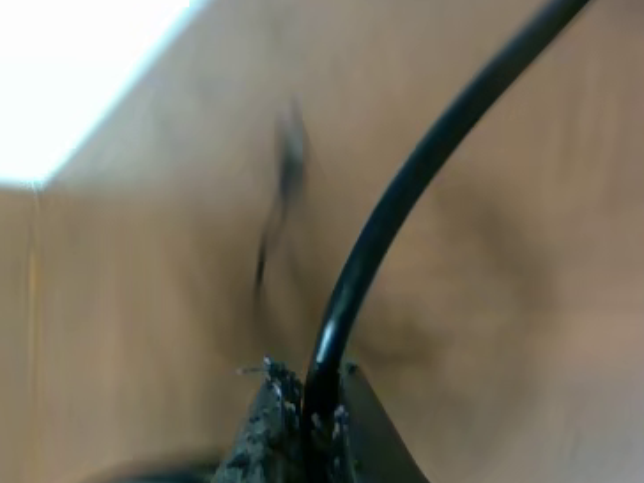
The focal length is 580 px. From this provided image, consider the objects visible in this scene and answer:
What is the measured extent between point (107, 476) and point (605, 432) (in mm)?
549

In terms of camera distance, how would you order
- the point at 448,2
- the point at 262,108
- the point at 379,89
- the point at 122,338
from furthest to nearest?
the point at 122,338 > the point at 262,108 > the point at 379,89 > the point at 448,2

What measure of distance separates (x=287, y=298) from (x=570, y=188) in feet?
0.686

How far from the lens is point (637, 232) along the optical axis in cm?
22.9

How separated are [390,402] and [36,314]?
0.792 meters

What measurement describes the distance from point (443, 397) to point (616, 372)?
0.087 metres

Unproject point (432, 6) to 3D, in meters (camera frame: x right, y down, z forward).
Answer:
(0.063, -0.134, 0.322)

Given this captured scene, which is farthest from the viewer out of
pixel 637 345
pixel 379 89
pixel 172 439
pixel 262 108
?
pixel 172 439

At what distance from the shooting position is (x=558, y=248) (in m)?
0.253

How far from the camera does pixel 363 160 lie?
0.355 meters

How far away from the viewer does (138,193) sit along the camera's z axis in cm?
64.0

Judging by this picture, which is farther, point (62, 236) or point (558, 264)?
point (62, 236)

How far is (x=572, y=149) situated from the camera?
0.252m

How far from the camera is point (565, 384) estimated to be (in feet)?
0.806

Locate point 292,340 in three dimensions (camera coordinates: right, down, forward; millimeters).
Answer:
(-20, 67, 393)

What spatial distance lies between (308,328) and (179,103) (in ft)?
1.030

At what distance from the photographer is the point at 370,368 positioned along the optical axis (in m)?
0.334

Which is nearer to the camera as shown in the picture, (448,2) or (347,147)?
(448,2)

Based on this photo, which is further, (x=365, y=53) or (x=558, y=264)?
(x=365, y=53)

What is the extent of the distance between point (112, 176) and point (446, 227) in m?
0.538

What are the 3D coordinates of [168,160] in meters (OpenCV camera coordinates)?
(-0.159, -0.085, 0.585)

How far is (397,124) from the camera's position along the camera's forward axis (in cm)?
33.6

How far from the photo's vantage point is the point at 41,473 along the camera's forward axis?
80.4 cm
